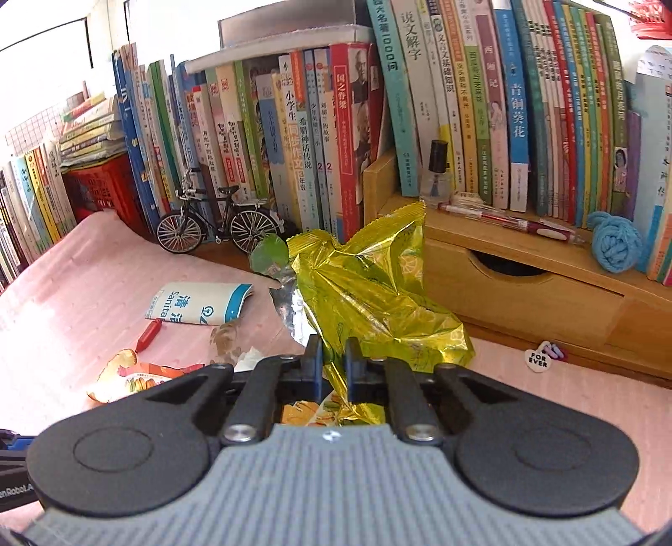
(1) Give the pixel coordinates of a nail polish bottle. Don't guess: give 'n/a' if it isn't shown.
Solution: (437,172)
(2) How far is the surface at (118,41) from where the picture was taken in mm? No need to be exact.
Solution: 496
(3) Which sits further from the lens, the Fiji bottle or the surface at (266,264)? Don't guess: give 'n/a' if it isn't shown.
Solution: n/a
